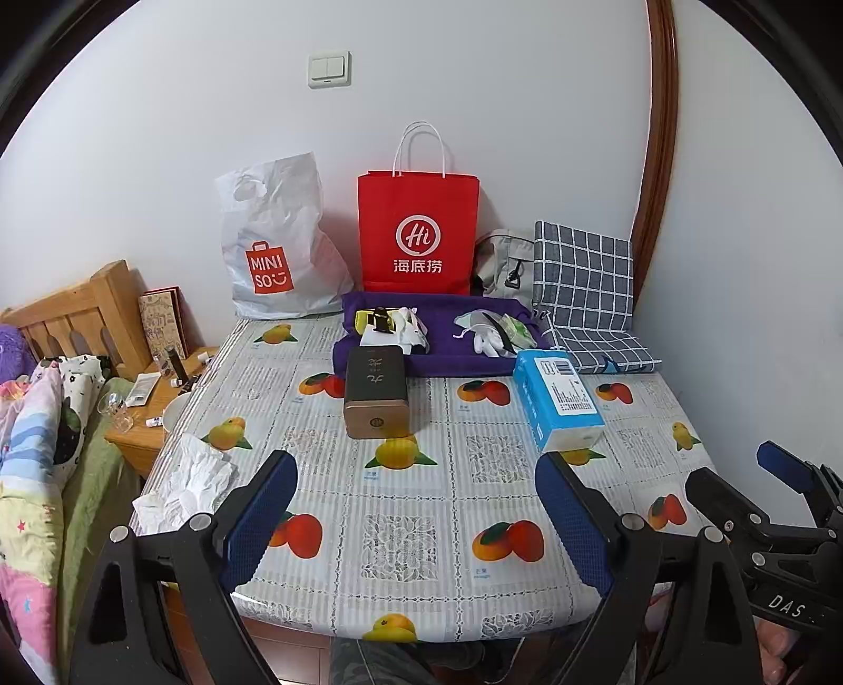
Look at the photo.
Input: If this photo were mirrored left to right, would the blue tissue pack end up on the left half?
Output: Yes
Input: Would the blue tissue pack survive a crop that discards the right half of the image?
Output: No
